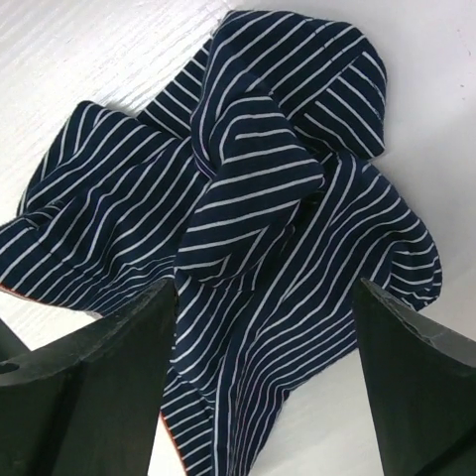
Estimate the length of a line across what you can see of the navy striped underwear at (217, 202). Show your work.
Real size ≈ 15.5 cm
Edges: (136, 115), (353, 349)
Apparent size = √((353 - 136)² + (349 - 115)²) = 319 px
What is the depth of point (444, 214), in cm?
20.7
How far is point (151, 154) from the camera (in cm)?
19.1
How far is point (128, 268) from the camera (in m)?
0.193
